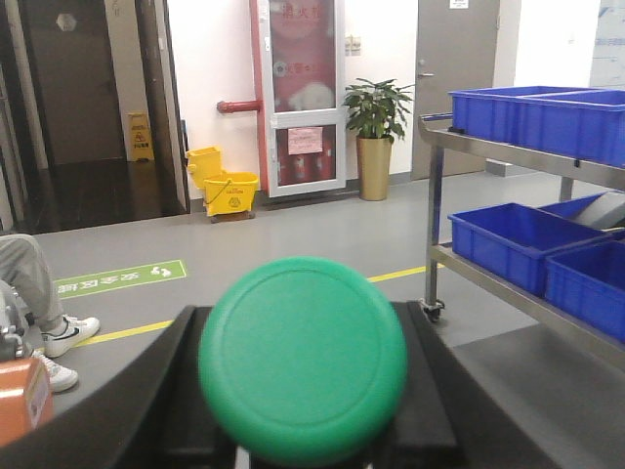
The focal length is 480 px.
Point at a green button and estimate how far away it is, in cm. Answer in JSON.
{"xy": [303, 347], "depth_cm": 8.3}
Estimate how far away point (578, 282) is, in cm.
145.7
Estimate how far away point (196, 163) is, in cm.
352.2
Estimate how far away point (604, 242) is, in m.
1.66
